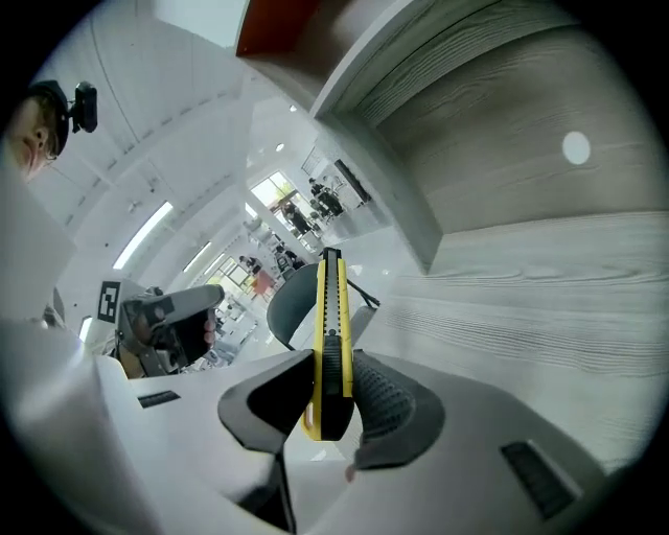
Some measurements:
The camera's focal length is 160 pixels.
Q: How far away does the knife @ (332, 333) sit from the point where this was shot? I need it in m. A rough figure will do. Number only.
A: 0.11
Q: What's the range from the camera to the point at (250, 289)? I need it in m. A rough figure will do. Number only.
A: 4.13
Q: Is the chair @ (298, 298) less than 1 meter away from where the picture was taken? Answer yes or no.
A: Yes.
Q: Give the depth of the point at (417, 132) relative to the camera. I need it in m. A rough figure will do. Number only.
A: 0.21
Q: Find the distance between the chair @ (298, 298) and the knife @ (332, 333). I need it in m. A rough figure will do. Number only.
A: 0.67
Q: Guess how far the point at (324, 373) is from the lens. I need it in m. A rough figure will do. Number only.
A: 0.10
Q: How much distance separates the camera from the point at (355, 194)? I need it in m. A rough figure will do. Number only.
A: 3.83
Q: Distance from the point at (324, 373) to the point at (355, 194)? I need it in m. A rough figure will do. Number only.
A: 4.28
